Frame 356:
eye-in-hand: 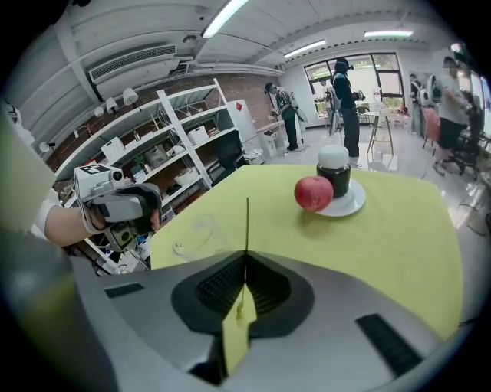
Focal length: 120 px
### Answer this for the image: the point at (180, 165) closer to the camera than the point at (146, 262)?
no

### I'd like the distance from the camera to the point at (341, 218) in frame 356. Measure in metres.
around 0.18 m

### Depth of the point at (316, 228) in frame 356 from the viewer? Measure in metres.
around 0.19 m

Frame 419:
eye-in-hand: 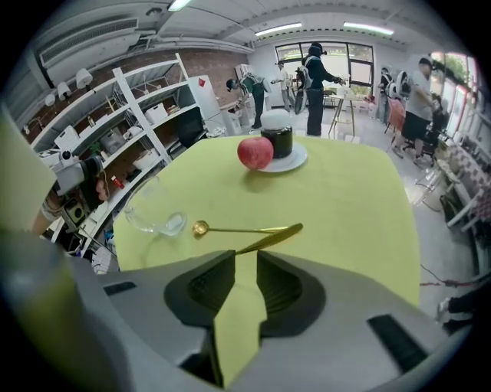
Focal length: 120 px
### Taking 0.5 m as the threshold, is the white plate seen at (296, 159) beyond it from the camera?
no

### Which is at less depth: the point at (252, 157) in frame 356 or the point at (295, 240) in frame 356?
the point at (295, 240) in frame 356

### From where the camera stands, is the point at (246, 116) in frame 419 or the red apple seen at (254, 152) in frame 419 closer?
the red apple seen at (254, 152) in frame 419

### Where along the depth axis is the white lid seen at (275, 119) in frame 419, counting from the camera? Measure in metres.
around 0.20 m

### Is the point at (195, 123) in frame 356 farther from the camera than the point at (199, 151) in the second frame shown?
yes

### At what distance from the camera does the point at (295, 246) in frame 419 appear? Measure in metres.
around 0.13 m

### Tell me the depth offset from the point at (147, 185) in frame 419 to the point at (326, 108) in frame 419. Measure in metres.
around 2.45 m

